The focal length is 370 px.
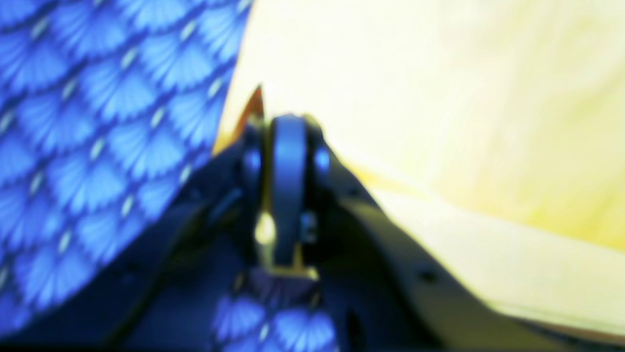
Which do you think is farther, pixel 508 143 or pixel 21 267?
pixel 508 143

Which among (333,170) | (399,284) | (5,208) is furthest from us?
(5,208)

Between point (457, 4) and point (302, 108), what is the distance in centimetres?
9.4

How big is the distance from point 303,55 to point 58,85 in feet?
0.352

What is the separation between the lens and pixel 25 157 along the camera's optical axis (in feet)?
0.458

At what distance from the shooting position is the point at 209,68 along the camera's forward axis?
158 mm

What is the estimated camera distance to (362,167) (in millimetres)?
176

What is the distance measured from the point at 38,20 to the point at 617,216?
301 millimetres

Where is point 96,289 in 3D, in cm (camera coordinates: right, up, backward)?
(-3.6, -1.9, -5.8)

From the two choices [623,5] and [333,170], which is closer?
[333,170]

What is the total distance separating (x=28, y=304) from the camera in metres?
0.143

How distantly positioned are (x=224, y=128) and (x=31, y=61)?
3.34 inches

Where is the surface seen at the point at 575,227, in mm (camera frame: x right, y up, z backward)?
(138, -27, -208)

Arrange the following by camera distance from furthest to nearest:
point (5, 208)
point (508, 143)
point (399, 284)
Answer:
point (508, 143) → point (5, 208) → point (399, 284)

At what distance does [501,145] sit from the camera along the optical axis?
195 millimetres

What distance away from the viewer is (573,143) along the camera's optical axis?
205 mm

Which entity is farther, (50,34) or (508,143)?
(508,143)

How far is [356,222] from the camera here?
82 mm

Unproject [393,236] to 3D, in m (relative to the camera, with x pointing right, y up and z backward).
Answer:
(0.016, -0.012, -0.078)

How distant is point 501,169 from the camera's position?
0.640 ft

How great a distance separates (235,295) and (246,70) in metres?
0.103

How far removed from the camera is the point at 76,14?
142 mm

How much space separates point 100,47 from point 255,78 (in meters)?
0.068
